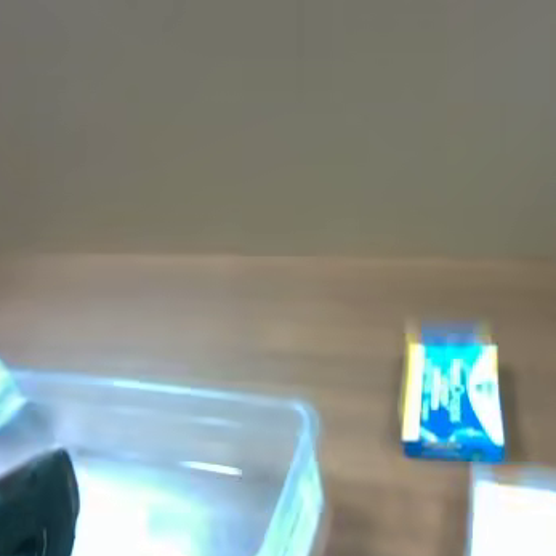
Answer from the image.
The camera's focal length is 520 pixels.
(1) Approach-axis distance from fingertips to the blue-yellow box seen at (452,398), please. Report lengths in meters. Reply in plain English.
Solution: Along where the gripper points, the separation between its tips and the blue-yellow box seen at (452,398) is 0.307 metres.
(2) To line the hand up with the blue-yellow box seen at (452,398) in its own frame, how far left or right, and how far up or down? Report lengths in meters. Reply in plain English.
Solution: The in-plane displacement from the gripper axis to the blue-yellow box seen at (452,398) amounts to 0.098 metres right and 0.210 metres down.
